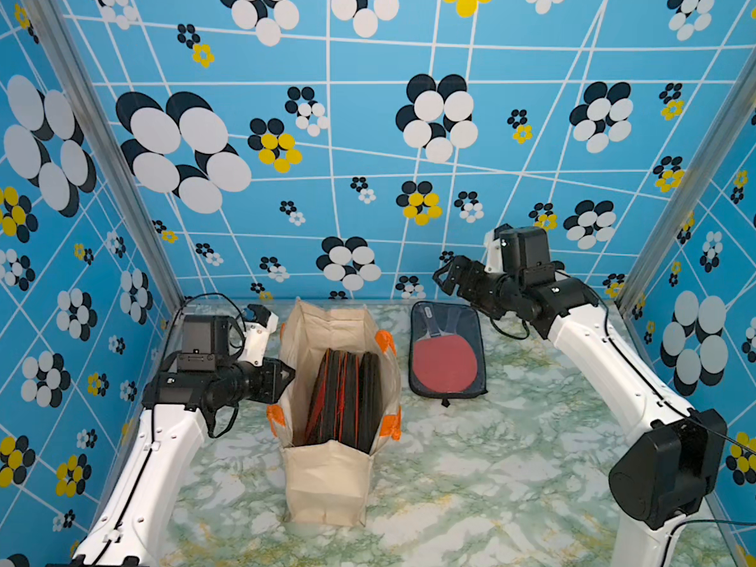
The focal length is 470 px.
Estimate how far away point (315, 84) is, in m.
0.865
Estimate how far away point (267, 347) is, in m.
0.716
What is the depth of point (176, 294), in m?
1.231
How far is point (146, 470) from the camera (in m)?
0.472
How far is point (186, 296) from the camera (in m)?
1.259
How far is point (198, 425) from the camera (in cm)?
53.5
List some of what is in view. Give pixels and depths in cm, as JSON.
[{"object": "ping pong set case three", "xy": [347, 363], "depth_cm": 90.1}, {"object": "ping pong set case one", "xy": [446, 361], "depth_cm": 108.0}]
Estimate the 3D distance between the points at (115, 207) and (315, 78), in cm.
50.2
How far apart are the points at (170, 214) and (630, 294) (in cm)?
114.7
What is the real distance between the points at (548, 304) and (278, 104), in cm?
63.7
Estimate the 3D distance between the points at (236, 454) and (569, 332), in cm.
69.0
